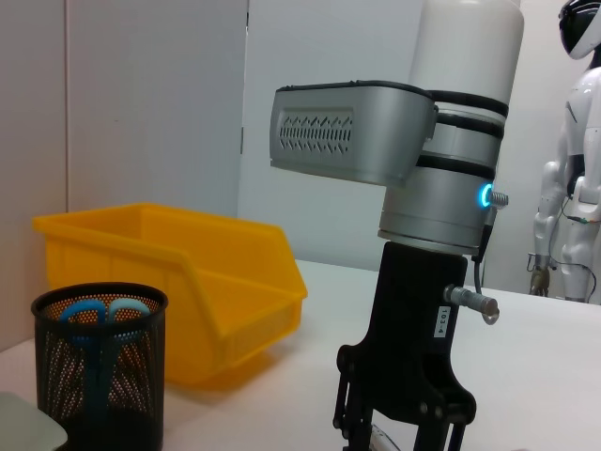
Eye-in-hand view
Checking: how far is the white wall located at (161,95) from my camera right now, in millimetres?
Around 714mm.
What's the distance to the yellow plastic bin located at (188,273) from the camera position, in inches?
Around 17.5in.
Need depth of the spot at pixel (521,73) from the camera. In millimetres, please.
Around 2444mm.
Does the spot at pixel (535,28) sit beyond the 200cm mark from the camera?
Yes.
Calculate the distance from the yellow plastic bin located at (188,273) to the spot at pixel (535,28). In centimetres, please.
Around 238.5cm.
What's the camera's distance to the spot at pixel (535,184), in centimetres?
Around 246.8cm.
